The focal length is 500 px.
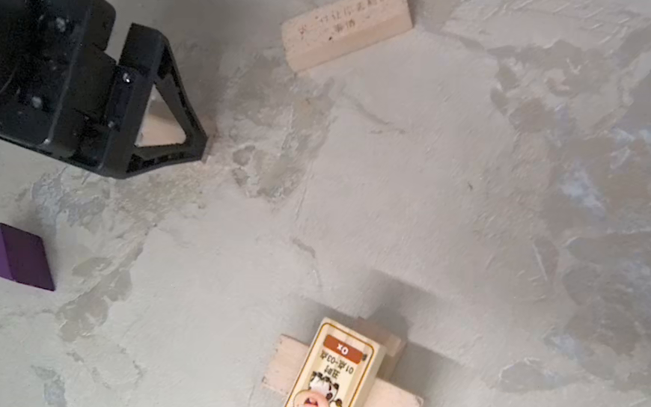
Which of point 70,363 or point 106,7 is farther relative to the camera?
point 70,363

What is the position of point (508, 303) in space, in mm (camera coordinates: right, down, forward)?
(89, 46, 235)

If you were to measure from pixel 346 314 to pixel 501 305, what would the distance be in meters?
0.079

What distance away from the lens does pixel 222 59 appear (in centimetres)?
34.8

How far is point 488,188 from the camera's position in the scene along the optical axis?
0.258 m

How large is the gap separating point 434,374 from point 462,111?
0.132 meters

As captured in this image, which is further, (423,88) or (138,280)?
(138,280)

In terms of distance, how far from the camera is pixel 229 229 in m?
0.304

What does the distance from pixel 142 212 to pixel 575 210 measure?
25.2cm

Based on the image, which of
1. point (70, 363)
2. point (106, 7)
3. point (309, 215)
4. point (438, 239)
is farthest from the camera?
point (70, 363)

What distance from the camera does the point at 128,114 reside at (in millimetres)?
240

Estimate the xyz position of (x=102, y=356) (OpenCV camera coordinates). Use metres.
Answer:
(-0.133, 0.088, 0.305)

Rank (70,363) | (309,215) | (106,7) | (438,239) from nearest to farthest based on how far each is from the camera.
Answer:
1. (106,7)
2. (438,239)
3. (309,215)
4. (70,363)

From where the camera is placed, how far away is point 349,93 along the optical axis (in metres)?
0.306

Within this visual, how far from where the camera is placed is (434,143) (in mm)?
277

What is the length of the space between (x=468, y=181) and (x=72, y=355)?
10.04 inches

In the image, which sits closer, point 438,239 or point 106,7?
point 106,7

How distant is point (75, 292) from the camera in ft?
1.074

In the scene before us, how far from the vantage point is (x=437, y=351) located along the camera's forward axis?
0.239m

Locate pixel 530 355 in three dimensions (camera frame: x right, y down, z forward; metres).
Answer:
(0.096, 0.067, 0.223)

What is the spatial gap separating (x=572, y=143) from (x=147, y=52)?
207mm

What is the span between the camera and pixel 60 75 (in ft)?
0.735

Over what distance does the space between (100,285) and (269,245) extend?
0.380 feet
